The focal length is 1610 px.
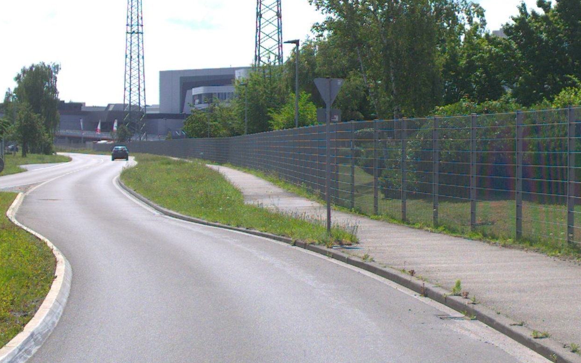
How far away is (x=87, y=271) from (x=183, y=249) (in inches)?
186

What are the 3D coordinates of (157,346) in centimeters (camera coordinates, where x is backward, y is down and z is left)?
(-1318, 135, 109)

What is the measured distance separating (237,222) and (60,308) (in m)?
17.8

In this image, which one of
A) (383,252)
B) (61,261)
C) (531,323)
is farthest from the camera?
(383,252)

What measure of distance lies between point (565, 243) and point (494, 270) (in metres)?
2.55

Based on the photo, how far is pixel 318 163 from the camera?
49.0m

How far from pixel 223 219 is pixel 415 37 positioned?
1549 centimetres

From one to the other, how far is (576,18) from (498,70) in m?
12.0

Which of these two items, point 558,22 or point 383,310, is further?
point 558,22

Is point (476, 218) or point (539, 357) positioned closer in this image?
point (539, 357)

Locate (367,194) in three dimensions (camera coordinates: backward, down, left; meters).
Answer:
(-36.84, 0.30, -1.77)

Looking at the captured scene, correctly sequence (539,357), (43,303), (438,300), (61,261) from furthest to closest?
1. (61,261)
2. (438,300)
3. (43,303)
4. (539,357)

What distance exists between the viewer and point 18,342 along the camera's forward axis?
1240 centimetres

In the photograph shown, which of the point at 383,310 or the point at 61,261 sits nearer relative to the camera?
the point at 383,310

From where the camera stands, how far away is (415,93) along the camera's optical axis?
48.9 metres

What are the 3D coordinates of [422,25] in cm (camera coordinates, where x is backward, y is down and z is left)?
(-4792, -463, -395)

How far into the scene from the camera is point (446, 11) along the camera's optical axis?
48259 millimetres

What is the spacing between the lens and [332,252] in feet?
82.5

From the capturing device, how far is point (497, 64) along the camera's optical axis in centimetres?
7691

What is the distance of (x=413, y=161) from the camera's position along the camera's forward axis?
106ft

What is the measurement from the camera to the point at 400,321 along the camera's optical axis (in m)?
15.6

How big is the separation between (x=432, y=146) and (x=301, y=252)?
6228 mm

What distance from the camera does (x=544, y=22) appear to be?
214 feet
